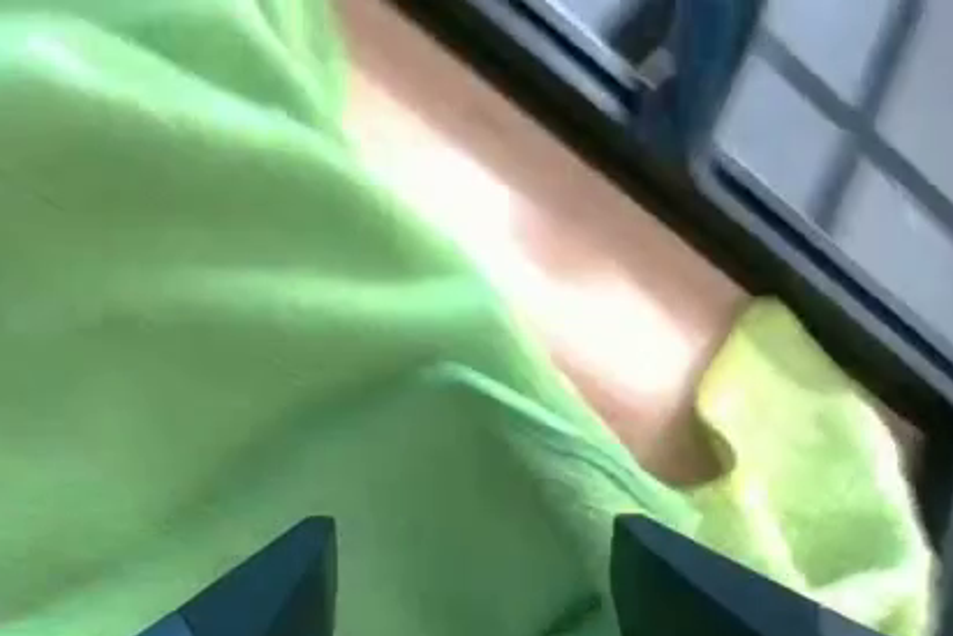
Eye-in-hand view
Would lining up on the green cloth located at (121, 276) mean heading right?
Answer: Nope.
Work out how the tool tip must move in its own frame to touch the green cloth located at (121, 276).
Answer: 7.5 cm left; 2.7 cm up; 7.3 cm forward.
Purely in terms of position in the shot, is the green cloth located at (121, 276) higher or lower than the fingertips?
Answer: Higher.
